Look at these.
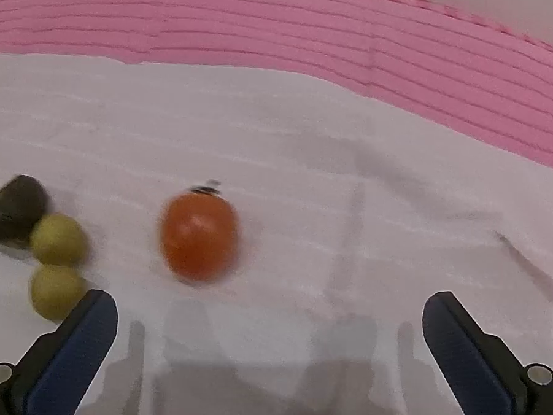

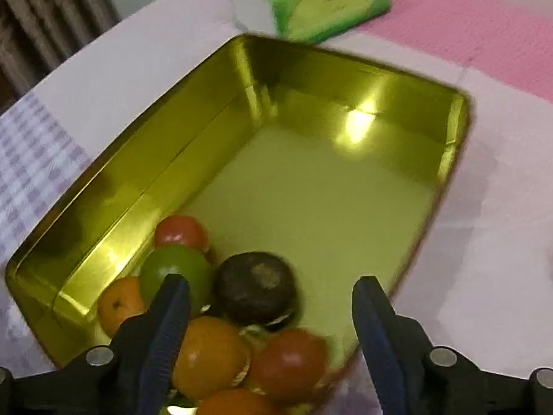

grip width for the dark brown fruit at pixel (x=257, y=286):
4 centimetres
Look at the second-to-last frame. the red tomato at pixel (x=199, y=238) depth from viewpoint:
14 centimetres
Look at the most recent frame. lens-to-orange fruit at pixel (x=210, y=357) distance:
15 centimetres
